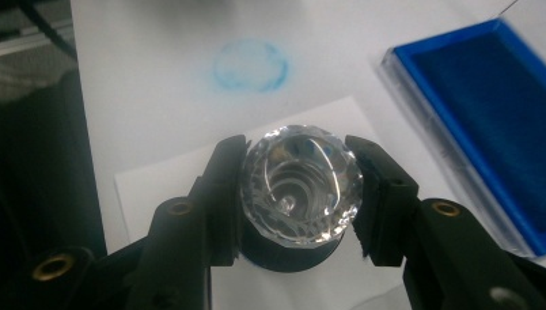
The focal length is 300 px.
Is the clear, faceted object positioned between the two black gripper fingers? Yes, it sits between the two black fingers.
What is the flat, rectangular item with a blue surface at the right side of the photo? An ink pad
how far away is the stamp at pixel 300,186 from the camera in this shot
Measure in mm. 89mm
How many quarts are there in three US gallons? There are 12 quarts in three US gallons.
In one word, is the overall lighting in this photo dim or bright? Dim
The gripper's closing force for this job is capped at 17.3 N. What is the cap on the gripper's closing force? 17.3 N
